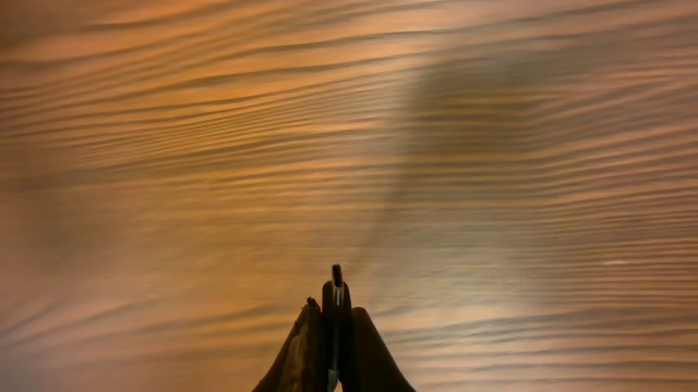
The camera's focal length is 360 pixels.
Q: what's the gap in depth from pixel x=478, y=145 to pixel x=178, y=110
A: ~3.8 cm
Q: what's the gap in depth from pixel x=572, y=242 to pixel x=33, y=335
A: ~14.5 cm
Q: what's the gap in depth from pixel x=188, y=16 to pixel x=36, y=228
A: ~8.1 cm
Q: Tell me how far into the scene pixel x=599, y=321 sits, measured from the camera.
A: ~15.2 cm
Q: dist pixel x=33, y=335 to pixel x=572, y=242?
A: ~39.4 cm
